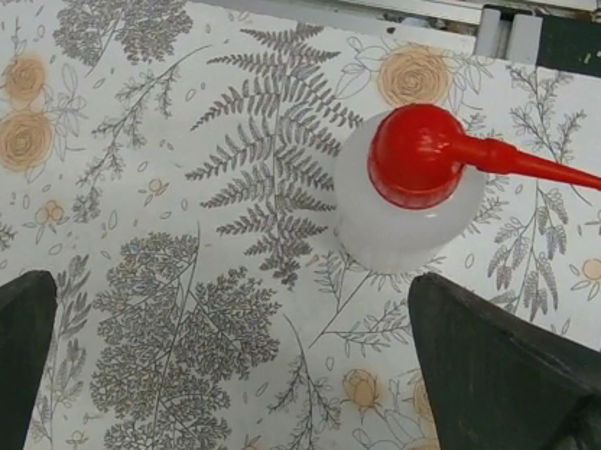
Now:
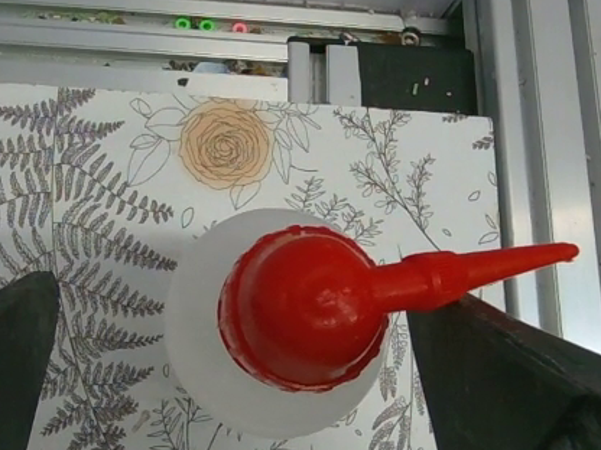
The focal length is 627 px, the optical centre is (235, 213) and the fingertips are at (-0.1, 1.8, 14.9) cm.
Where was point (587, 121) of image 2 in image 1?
out of view
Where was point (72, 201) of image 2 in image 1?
[294, 103]
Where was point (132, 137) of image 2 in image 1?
[344, 64]
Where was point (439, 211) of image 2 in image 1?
[580, 156]
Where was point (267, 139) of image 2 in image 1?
[447, 79]
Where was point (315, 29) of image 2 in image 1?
[514, 2]
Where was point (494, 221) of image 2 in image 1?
out of view
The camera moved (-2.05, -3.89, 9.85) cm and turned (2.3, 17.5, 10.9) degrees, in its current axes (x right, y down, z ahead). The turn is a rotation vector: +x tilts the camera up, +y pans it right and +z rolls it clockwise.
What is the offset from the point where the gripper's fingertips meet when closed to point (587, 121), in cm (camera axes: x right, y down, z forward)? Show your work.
In image 1: out of view, so can't triangulate
Estimated depth: about 29.4 cm
Right of the camera: about 16.7 cm
Down from the camera: about -4.3 cm
Offset = (right, down, depth) - fingertips = (16.7, -4.3, 29.4) - (-0.1, 1.8, 14.9) = (16.8, -6.1, 14.5) cm
Between the fingers? no
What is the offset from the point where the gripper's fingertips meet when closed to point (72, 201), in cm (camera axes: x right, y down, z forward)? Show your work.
In image 1: (294, 103)
Lens distortion: small
Corrected for the turn = (294, 103) rotated by (-2.3, -17.5, -10.9) degrees = (82, 136)
Disparity in y = 136 - 201 = -65 px
Pixels from centre = 136 - 213 = -77 px
Depth = (focal length * move down - pixels from centre * move ahead) / disparity = (627 * (-3.89) - (-77) * 9.85) / (-65) = (-2439.03 - (-758.45)) / (-65) = -1680.58 / (-65) = 25.9 cm
Right of the camera = (x - centre x) * depth / focal length = (72 - 235) * 25.9 / 627 = -6.7 cm
Down from the camera = (y - centre y) * depth / focal length = (201 - 213) * 25.9 / 627 = -0.5 cm
Offset = (right, down, depth) - fingertips = (-6.7, -0.5, 25.9) - (-0.1, 1.8, 14.9) = (-6.6, -2.3, 11.0) cm
Between the fingers? no
